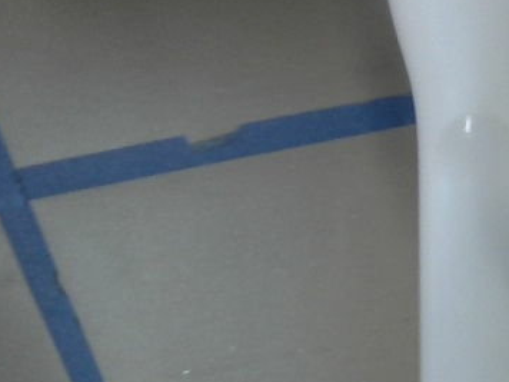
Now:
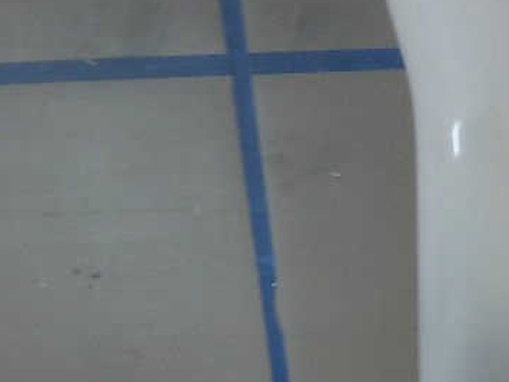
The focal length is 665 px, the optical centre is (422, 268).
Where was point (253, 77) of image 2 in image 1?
out of view
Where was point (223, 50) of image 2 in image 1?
out of view
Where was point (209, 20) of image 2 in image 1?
out of view
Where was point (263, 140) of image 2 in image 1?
out of view
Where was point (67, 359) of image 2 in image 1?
out of view
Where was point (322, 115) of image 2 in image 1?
out of view
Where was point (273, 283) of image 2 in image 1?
out of view
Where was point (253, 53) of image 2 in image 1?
out of view
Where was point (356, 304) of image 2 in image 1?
out of view
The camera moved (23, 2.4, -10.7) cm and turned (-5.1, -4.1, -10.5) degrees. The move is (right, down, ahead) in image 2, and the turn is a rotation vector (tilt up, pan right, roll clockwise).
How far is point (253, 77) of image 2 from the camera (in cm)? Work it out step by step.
Same point in image 1: out of view, so can't triangulate
Depth ≈ 31.4 cm
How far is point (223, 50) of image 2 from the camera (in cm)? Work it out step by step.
Same point in image 1: out of view, so can't triangulate
Depth ≈ 30.8 cm
